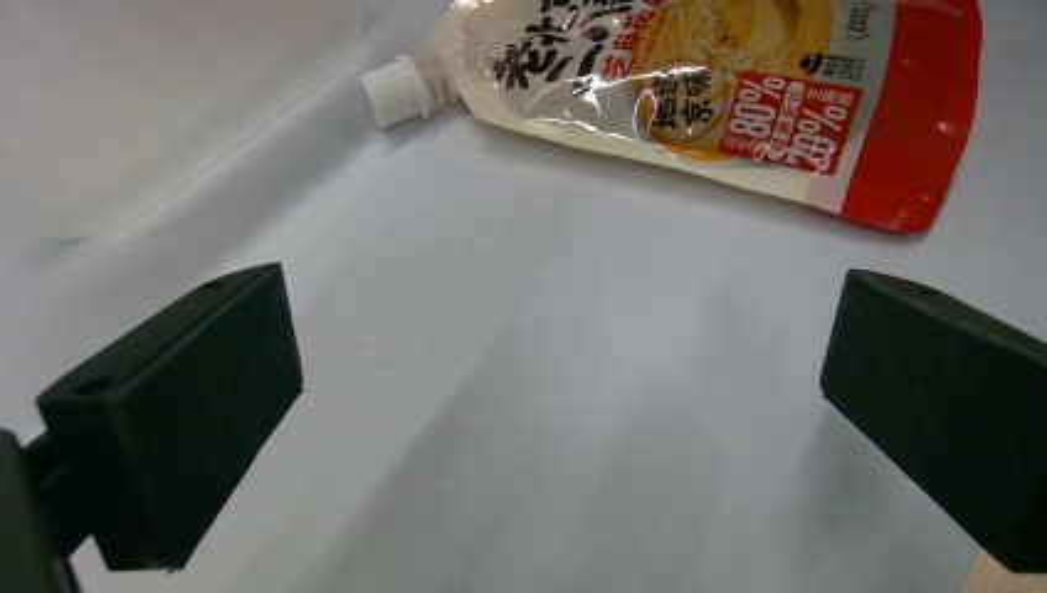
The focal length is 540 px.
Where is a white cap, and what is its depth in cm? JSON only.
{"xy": [393, 82], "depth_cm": 16.6}
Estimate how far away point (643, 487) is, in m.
0.116
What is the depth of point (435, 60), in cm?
17.1
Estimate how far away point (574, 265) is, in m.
0.145
